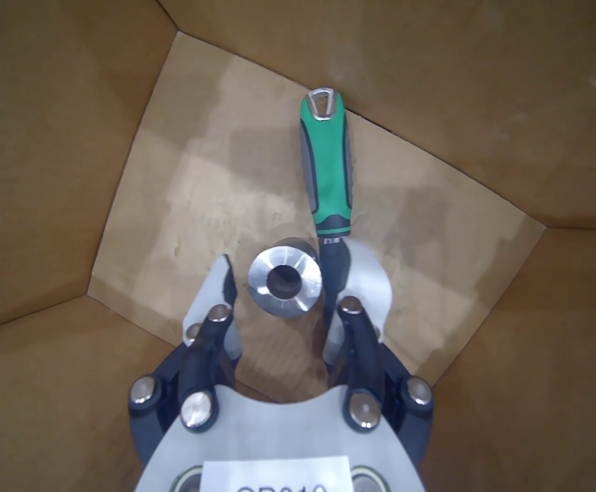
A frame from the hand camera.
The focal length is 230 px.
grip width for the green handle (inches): 1
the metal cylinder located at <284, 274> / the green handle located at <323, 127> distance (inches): 3
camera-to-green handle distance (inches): 5
